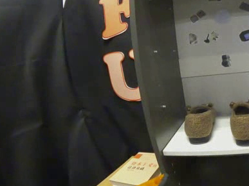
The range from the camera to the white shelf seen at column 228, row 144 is 17.0 inches.
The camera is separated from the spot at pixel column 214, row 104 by 26.5 inches.
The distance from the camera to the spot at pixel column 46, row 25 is 47.2 inches.
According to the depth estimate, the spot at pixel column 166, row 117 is 22.0 inches from the camera.
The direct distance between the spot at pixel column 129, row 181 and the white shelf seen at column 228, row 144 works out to 16.2 inches.
